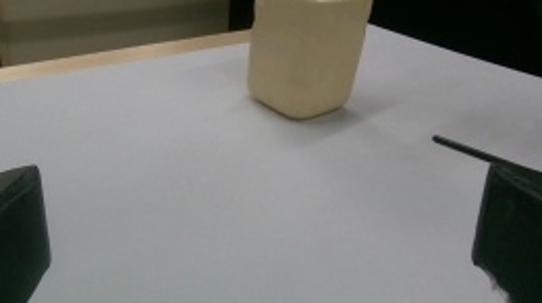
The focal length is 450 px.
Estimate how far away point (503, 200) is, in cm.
8.1
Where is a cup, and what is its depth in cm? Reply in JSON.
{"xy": [312, 11], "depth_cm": 36.1}
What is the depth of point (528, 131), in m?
0.432
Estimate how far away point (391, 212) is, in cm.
30.6
